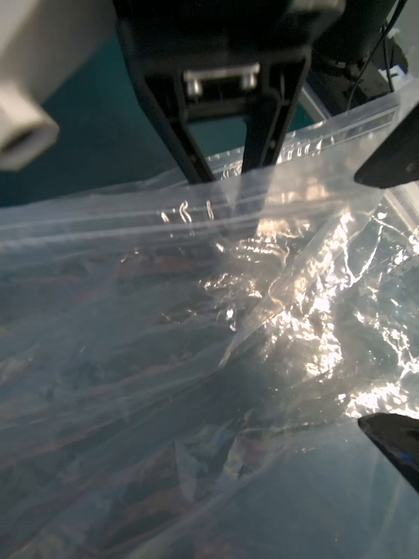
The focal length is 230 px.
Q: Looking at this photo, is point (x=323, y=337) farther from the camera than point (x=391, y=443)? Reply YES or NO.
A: YES
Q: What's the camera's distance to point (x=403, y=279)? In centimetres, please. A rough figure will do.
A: 20
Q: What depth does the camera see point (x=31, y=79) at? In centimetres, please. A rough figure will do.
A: 9
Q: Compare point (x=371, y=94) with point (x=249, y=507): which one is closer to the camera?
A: point (x=249, y=507)
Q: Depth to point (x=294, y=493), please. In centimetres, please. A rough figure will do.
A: 14
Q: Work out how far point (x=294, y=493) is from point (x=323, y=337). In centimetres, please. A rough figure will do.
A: 10
